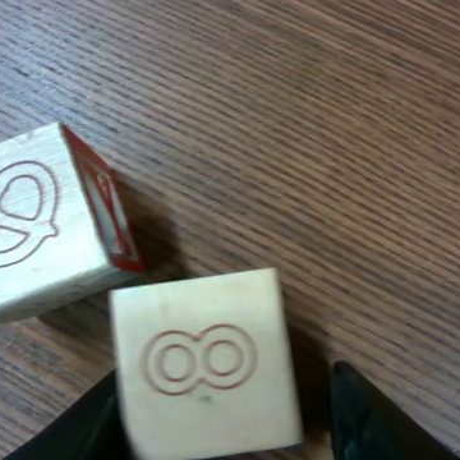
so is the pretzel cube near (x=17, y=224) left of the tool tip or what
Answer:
Yes
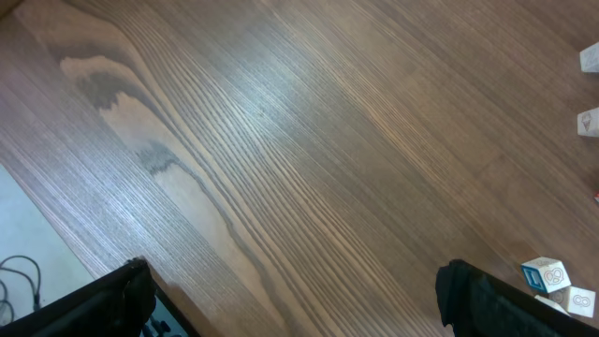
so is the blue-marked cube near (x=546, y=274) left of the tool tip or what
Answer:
No
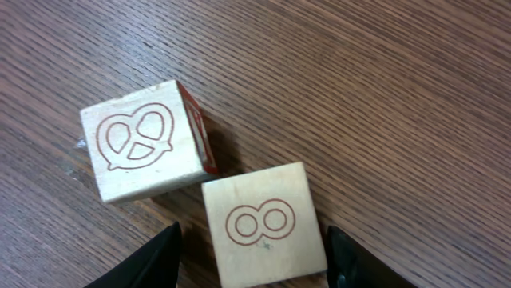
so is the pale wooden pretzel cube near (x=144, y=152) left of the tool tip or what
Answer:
Yes
